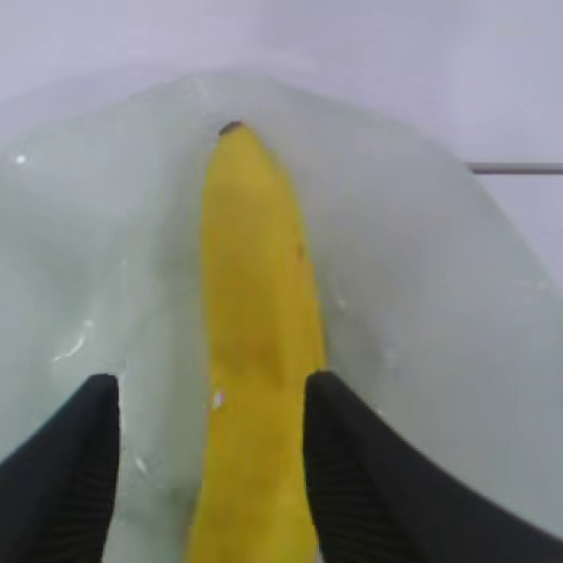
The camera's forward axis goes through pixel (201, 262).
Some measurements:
> Starting at the gripper's fingertips, how far do you go along each camera axis (x right, y down, z forward) to get to the banana? Answer in inches as x, y, z.
(0.6, -0.1, 2.6)
